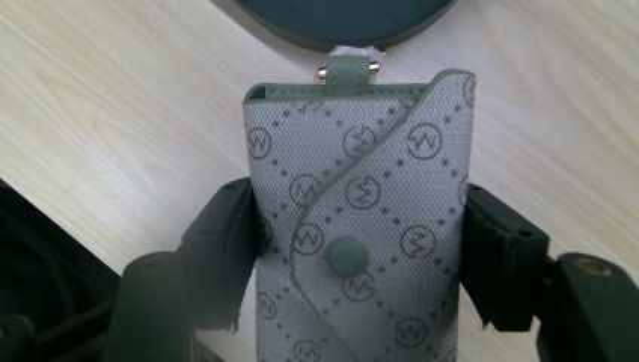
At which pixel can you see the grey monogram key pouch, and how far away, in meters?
(362,219), 0.079 meters

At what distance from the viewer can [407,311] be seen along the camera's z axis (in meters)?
0.082

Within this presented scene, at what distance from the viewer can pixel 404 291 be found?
0.081m

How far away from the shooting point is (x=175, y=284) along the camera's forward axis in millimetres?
60

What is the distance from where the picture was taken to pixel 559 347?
60 millimetres

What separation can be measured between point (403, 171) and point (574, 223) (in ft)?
0.543

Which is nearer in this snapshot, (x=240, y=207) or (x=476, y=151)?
(x=240, y=207)

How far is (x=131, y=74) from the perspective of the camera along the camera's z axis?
19.0 centimetres

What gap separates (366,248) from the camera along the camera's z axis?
0.080 metres

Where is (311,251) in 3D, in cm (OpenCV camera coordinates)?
(-0.2, 1.7, 8.1)

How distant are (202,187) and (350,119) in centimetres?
14.4

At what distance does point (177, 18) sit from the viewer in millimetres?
182

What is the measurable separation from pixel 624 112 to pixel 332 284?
190mm

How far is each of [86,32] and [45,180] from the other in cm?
9.5

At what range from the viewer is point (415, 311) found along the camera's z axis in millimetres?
82

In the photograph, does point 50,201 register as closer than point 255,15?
No

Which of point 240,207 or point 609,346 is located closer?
point 609,346

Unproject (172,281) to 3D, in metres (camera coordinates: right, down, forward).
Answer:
(-0.027, 0.019, 0.061)
